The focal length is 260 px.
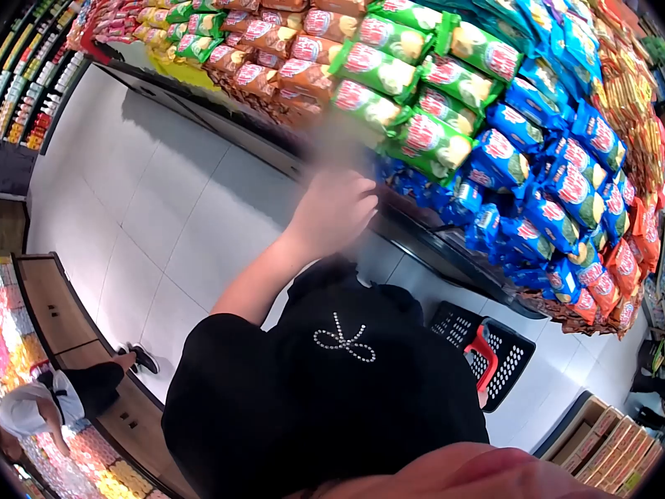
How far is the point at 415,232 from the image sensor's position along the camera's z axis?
134.6cm

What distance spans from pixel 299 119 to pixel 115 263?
214.9 centimetres

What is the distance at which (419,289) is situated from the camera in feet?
4.30

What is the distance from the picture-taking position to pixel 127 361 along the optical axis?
4.801ft

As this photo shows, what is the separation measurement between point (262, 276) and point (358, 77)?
0.911ft

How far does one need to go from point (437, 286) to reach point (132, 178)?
232.3cm

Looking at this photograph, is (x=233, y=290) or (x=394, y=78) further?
(x=233, y=290)

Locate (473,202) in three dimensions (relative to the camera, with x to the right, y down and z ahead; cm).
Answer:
(22.6, -7.4, 36.3)

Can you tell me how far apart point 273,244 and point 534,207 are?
33.9 cm

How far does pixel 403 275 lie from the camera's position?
4.454 ft

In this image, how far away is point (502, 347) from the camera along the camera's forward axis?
1030 mm

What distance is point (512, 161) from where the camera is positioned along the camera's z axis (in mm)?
276

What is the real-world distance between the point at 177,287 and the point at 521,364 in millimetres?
2064

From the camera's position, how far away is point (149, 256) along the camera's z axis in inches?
60.54

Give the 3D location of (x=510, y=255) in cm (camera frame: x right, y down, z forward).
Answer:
(32.0, 1.3, 38.0)

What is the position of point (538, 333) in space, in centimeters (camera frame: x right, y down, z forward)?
(149.2, 62.2, 133.3)

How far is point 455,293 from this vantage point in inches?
51.34

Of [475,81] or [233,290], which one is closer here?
[475,81]

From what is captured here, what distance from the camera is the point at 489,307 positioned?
50.07 inches

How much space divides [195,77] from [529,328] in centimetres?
219.4
